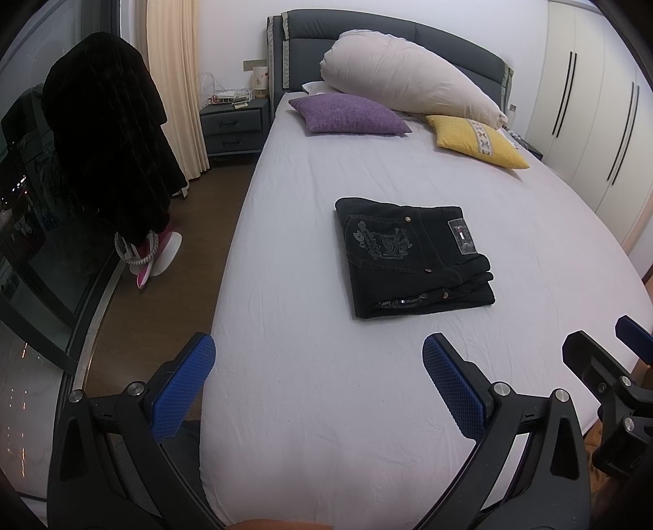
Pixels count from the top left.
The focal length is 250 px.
**distance from pixel (207, 124) to pixel (445, 102) in cm? Format: JSON**
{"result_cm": 156.1}

**Need the closer of the white bed seen at (326, 387) and pixel (346, 131) to the camera. Format: JSON**
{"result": "white bed seen at (326, 387)"}

**What depth would a depth sensor at the camera report for pixel (234, 303) in cm? Format: JSON**
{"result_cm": 34.4}

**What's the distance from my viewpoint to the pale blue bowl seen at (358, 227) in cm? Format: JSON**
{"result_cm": null}

